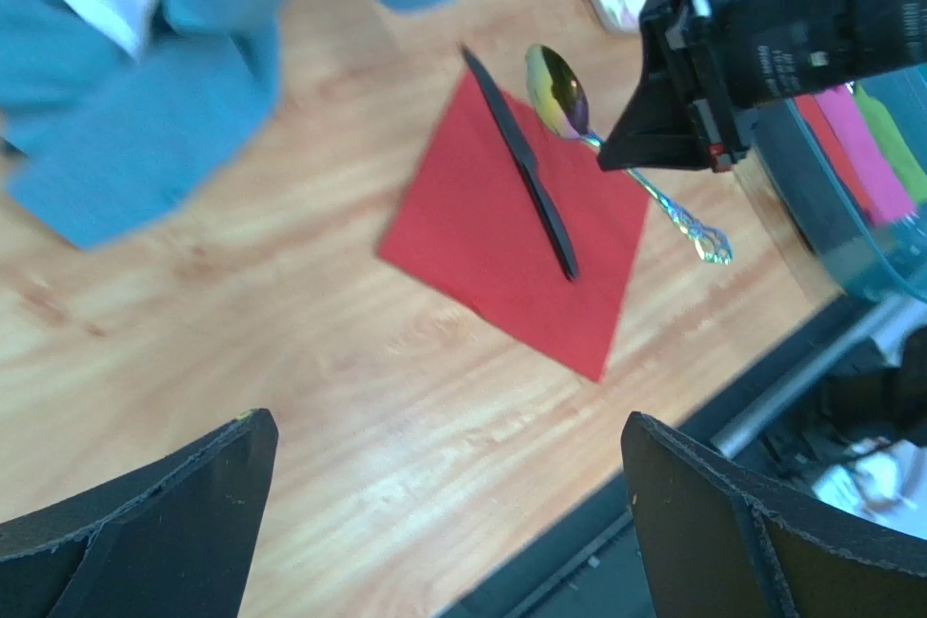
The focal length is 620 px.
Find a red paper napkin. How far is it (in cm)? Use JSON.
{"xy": [466, 241], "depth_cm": 47.2}
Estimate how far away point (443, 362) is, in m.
0.443
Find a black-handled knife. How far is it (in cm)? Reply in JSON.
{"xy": [521, 150], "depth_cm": 51.1}
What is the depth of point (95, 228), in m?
0.366
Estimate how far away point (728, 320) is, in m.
0.564
